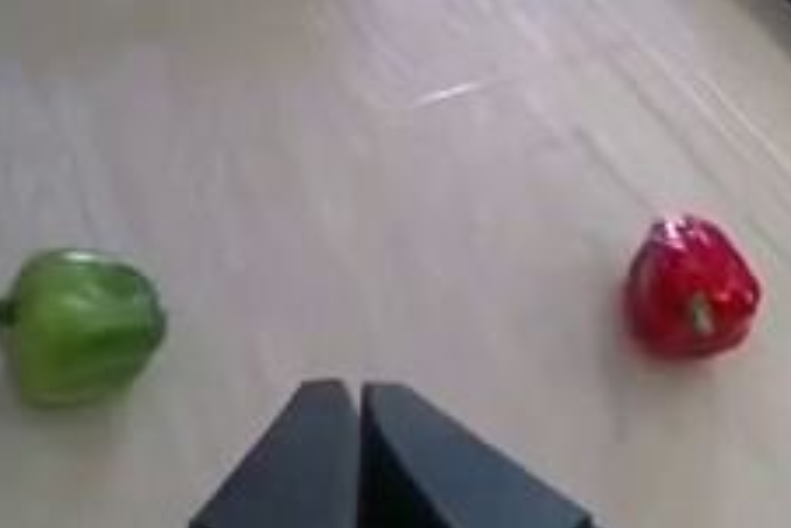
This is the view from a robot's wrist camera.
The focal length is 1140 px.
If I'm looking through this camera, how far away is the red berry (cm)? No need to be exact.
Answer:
27
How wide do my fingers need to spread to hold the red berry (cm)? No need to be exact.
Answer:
3
